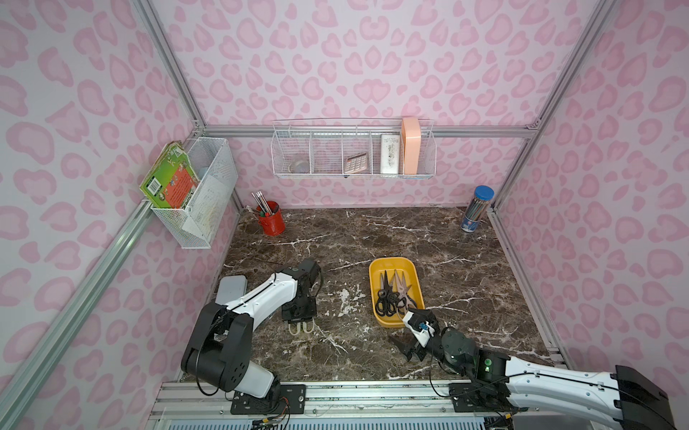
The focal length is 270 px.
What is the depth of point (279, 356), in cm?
83.0
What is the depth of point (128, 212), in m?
0.676
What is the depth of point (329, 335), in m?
0.866
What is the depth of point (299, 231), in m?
1.155
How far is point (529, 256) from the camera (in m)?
1.063
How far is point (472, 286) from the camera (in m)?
0.975
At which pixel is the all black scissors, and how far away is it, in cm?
(387, 298), 91.6 cm
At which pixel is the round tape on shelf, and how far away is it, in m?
(297, 166), 0.945 m
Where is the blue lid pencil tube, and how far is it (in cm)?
(483, 194), 100.1 cm
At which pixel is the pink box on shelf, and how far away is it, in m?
(411, 136), 0.830 m
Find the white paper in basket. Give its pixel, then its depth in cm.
(208, 198), 87.1 cm
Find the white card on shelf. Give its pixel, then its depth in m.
(390, 143), 0.932 m
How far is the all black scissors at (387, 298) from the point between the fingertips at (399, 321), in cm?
14.4
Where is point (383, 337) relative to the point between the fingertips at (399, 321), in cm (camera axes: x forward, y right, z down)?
8.6, -3.6, 8.0
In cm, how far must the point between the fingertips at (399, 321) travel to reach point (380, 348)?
13.3
